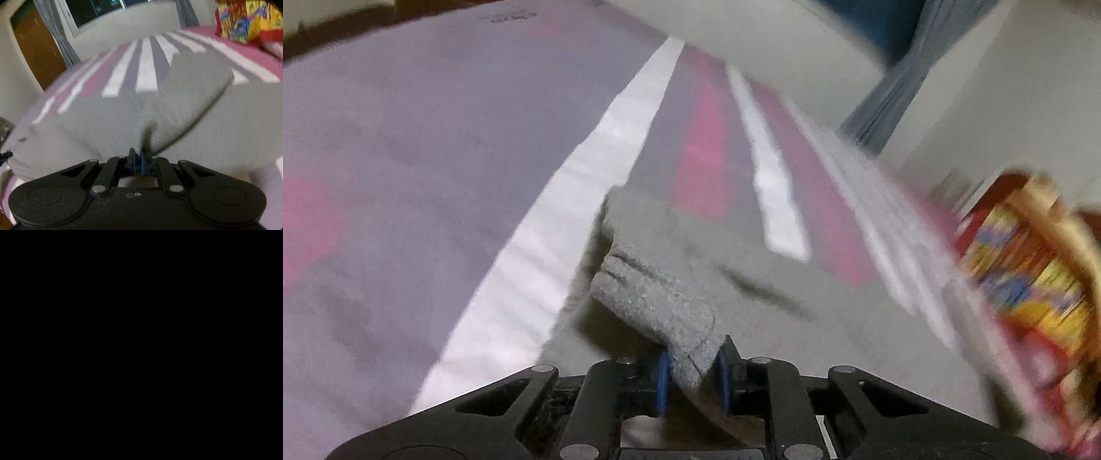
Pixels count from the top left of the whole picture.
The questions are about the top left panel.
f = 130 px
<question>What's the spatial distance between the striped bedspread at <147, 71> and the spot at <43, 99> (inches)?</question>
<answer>28.8 in</answer>
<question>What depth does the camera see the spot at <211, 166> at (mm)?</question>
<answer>123 mm</answer>
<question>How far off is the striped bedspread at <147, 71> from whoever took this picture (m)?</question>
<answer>0.404 m</answer>
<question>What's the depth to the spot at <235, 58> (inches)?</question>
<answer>12.5 in</answer>
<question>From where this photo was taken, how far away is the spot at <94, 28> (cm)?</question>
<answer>159.1 cm</answer>
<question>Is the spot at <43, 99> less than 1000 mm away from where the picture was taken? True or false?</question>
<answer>true</answer>
